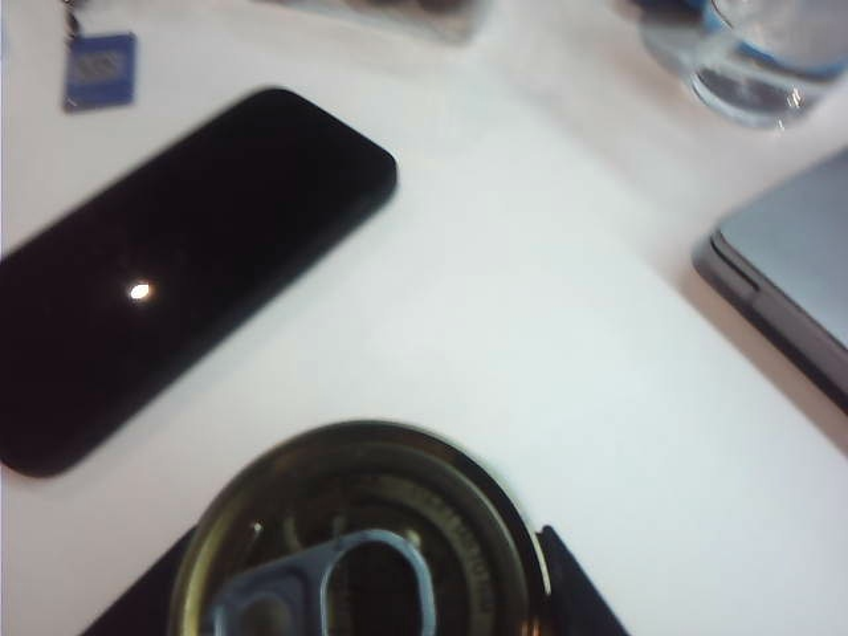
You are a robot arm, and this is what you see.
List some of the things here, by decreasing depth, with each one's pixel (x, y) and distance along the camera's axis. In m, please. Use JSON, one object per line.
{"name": "blue keychain tag", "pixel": [100, 69], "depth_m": 0.278}
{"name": "clear water bottle", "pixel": [758, 62], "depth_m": 0.243}
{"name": "black smartphone", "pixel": [111, 302], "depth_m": 0.202}
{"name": "gray laptop", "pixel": [781, 259], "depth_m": 0.197}

